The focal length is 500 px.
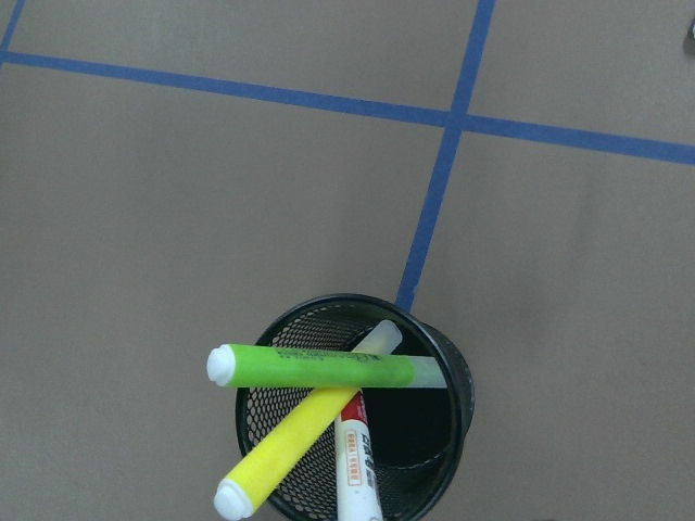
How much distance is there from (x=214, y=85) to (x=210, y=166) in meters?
0.060

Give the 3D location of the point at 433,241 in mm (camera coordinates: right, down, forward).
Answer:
(49, -12, 288)

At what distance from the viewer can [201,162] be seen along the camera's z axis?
0.347 meters

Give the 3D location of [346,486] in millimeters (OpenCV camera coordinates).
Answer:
(0, 82, 184)

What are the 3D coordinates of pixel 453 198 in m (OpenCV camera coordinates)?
(0.061, -0.037, 0.288)

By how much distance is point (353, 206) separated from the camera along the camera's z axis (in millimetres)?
307

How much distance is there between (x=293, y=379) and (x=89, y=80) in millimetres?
328

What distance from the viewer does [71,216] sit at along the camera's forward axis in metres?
0.377

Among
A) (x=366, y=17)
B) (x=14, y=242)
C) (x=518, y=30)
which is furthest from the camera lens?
(x=14, y=242)

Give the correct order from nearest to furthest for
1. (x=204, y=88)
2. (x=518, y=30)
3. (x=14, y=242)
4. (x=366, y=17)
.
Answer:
(x=518, y=30) → (x=366, y=17) → (x=204, y=88) → (x=14, y=242)

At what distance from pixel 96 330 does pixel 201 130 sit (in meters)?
0.158

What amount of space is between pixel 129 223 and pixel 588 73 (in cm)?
30.8

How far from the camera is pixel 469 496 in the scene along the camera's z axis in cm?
26.0

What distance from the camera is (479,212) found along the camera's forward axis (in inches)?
11.12

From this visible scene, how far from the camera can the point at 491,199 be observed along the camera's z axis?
0.282 metres

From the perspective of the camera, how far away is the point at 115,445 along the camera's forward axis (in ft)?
1.088

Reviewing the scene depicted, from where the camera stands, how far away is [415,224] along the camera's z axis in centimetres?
29.3

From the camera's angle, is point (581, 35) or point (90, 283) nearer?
point (581, 35)

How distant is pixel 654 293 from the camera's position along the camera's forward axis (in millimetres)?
249

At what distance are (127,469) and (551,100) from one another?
0.343 metres

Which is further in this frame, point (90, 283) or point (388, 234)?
point (90, 283)

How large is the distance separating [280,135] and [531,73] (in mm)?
157

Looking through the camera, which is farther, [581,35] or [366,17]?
[366,17]
